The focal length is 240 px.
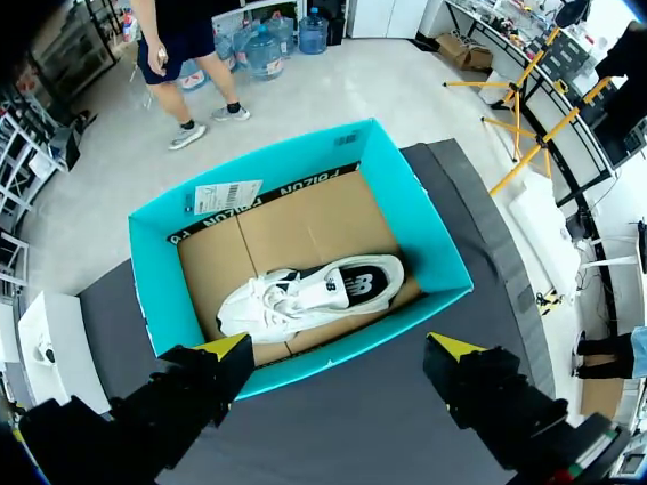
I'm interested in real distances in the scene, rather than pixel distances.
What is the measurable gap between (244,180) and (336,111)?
4.753 feet

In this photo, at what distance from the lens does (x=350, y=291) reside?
354mm

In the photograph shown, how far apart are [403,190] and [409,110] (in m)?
1.62

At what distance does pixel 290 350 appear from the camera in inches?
14.38

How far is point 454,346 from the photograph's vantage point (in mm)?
86

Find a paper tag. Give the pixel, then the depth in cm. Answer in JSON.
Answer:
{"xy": [228, 195], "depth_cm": 36.0}

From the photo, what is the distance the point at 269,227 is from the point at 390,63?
7.419 feet

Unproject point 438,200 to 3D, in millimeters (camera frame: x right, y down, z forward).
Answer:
(243, -91, 462)

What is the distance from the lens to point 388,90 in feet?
5.29

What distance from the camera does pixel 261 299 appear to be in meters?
0.32

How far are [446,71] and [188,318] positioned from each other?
9.301ft

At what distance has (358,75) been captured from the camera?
1.66 metres

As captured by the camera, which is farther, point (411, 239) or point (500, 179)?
point (500, 179)

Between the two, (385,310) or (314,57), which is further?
(314,57)

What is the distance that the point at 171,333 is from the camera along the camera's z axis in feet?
0.90

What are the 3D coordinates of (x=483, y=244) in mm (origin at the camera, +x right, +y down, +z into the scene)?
(342, 2, 434)

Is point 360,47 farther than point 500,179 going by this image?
Yes

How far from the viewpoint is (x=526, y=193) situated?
117.0 cm
